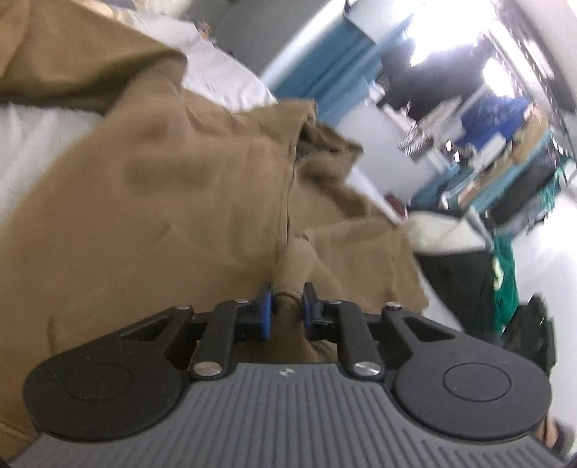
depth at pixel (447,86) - 121.0 centimetres
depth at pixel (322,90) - 210.9 centimetres
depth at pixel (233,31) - 126.4 centimetres
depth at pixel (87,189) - 15.4 centimetres
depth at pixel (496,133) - 125.1 centimetres
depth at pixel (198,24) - 108.5 centimetres
